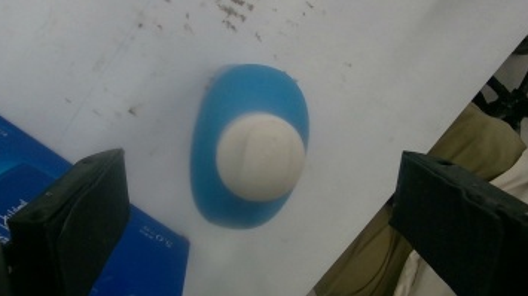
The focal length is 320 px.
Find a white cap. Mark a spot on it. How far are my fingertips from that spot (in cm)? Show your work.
Where the fingertips would meet: pixel (255, 164), depth ≈ 11.4 cm
White cap: pixel (261, 153), depth ≈ 11.0 cm
Ahead = object depth - fingertip depth = 11.0 - 11.4 = -0.4 cm
Right of the fingertips ≈ 0.2 cm
Down from the fingertips ≈ -0.4 cm
Distance = sqrt(ahead^2 + right^2 + down^2) = sqrt((-0.4)^2 + 0.2^2 + (-0.4)^2) = 0.6 cm
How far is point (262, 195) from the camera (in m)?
0.12
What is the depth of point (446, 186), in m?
0.08
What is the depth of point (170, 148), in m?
0.30
